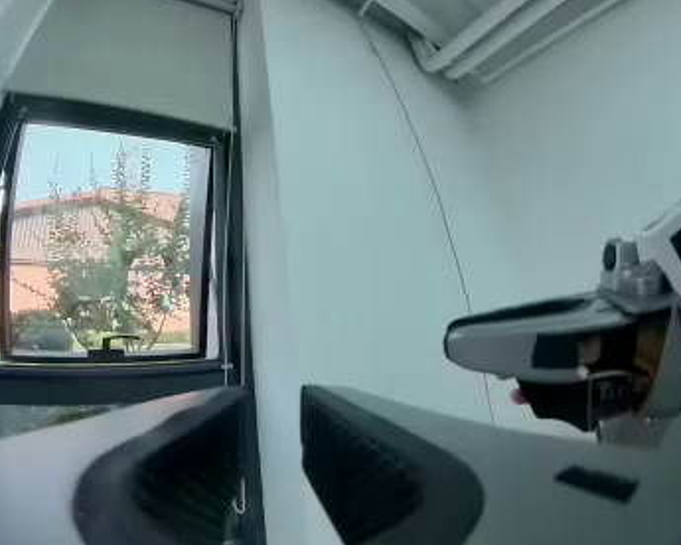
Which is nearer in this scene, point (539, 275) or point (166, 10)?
point (166, 10)

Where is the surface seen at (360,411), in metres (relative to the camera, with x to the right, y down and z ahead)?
(0.007, 0.044, 0.092)

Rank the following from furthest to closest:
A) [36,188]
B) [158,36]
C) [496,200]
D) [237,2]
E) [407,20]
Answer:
1. [496,200]
2. [407,20]
3. [237,2]
4. [158,36]
5. [36,188]

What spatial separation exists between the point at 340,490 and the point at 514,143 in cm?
207.8

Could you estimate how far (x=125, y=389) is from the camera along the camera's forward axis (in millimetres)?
601

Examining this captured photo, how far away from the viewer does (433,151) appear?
1.31 metres

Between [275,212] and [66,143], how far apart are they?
0.74 meters

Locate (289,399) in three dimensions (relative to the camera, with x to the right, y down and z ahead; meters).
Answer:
(-0.108, 0.293, 0.653)

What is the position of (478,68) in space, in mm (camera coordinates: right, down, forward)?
(1000, -1335, 1738)

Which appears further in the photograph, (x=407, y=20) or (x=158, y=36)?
(x=407, y=20)

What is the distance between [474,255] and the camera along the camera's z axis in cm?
132.1

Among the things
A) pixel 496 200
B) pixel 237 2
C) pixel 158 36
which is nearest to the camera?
pixel 158 36

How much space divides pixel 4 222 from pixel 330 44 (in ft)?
4.39

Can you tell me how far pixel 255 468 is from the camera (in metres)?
0.74

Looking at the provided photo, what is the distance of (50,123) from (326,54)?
3.302ft

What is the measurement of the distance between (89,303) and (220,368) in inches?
18.52

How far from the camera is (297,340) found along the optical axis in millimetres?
643

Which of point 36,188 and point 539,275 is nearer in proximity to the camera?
point 36,188

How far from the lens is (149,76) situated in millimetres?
692

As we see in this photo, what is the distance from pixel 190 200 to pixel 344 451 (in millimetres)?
1031

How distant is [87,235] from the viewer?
704mm

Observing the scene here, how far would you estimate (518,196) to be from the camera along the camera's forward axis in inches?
65.26

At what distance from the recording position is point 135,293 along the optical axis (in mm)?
811
